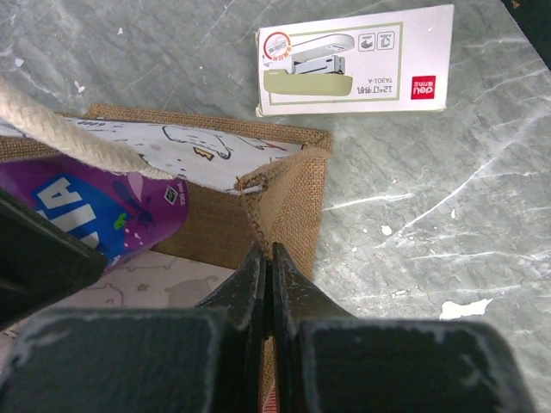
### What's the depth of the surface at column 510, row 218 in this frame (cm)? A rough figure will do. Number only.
22

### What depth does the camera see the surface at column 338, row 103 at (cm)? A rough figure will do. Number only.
20

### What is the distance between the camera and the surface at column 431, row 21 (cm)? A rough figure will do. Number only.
18

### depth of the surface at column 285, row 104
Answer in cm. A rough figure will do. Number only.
21

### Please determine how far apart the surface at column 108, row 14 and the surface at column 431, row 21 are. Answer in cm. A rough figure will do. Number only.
25

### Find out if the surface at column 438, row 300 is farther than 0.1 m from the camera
Yes.

